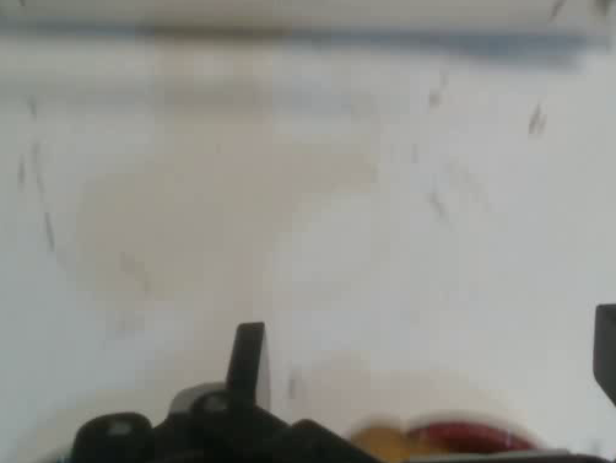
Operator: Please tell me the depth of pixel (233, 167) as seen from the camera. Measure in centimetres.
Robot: 51.9 cm
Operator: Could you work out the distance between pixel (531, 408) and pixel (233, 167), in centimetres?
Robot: 25.0 cm
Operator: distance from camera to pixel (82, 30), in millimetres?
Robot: 558 mm
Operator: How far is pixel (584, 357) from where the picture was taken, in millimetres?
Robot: 486 mm
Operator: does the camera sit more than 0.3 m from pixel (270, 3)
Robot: yes
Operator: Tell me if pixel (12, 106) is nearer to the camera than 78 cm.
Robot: yes
